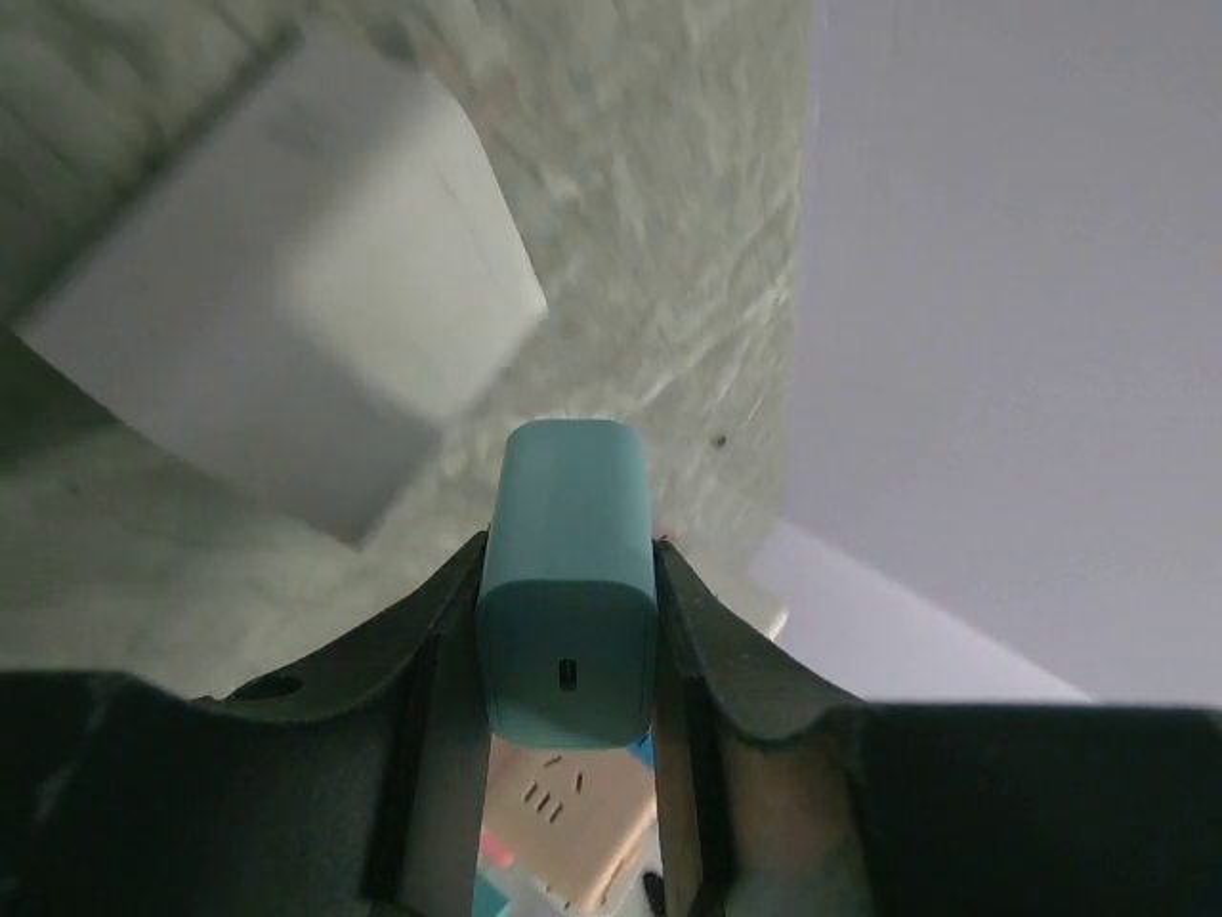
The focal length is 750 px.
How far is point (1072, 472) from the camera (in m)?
0.436
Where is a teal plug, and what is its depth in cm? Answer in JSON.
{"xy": [566, 593], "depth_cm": 11.1}
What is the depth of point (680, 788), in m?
0.093
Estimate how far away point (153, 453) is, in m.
0.118
